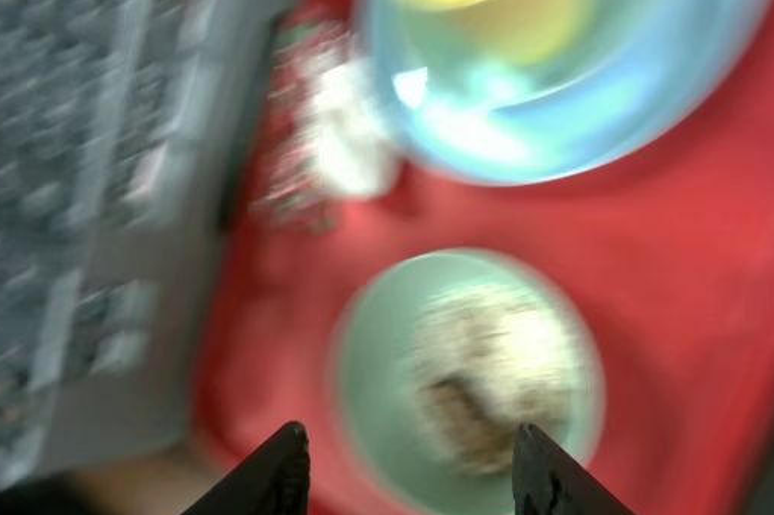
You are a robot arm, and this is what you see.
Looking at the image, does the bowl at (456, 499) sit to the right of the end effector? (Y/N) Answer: Y
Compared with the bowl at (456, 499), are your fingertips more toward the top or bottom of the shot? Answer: top
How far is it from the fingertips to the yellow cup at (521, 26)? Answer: 6.3 in
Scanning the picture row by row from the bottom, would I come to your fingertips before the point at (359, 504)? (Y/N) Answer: N
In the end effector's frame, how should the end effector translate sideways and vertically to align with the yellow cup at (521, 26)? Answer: right by 1.6 in, then up by 3.0 in
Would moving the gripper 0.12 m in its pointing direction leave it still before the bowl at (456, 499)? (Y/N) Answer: N
